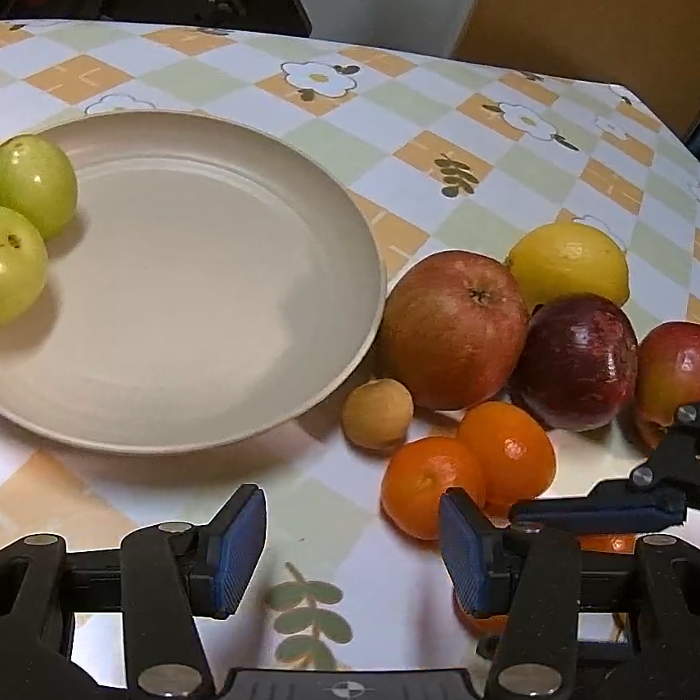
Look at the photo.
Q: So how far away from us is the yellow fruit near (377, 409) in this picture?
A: 223mm
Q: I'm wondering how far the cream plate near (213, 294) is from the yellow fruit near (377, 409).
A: 88mm
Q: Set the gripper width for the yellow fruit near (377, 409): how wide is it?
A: 26mm
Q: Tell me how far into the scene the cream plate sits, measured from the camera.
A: 255mm
